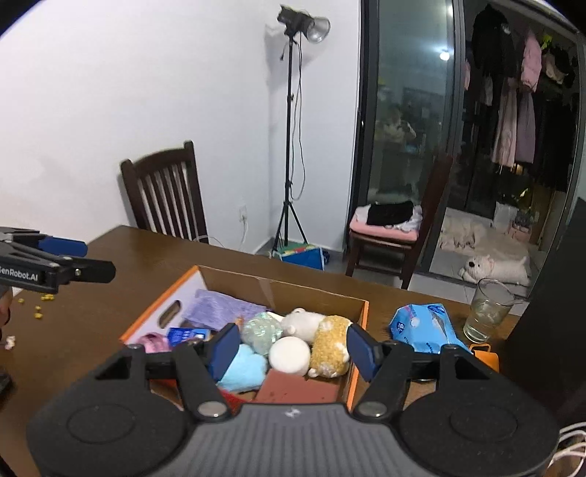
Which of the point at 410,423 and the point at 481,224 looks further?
the point at 481,224

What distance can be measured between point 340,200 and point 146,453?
188.0 centimetres

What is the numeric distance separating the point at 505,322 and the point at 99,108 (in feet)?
4.22

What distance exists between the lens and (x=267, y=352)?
15.18 inches

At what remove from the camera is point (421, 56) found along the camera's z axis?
121.8 cm

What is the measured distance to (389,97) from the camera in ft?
4.76

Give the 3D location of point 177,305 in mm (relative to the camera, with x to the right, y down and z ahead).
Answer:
(-207, 72, 449)

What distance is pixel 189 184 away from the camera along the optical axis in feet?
3.64

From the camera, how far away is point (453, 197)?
291.4cm

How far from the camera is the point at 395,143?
1623mm

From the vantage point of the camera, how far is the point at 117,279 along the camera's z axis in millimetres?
570

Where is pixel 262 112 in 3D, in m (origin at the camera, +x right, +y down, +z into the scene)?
(-0.210, -1.010, 1.594)

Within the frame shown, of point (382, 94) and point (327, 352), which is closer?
point (327, 352)

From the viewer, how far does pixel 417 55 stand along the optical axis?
1.22 m

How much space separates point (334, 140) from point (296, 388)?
1.63 meters

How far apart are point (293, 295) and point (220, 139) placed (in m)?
1.16

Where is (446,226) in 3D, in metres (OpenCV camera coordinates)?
(1.617, -0.408, 2.556)

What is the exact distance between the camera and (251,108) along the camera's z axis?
4.788 feet

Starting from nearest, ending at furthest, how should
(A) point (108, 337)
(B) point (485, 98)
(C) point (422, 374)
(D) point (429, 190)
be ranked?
1. (C) point (422, 374)
2. (A) point (108, 337)
3. (D) point (429, 190)
4. (B) point (485, 98)

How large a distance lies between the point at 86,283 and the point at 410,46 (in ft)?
6.67

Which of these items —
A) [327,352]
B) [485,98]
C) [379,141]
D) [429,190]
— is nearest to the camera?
[327,352]

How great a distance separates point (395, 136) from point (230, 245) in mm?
1304

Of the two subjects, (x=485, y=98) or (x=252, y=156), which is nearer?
(x=252, y=156)
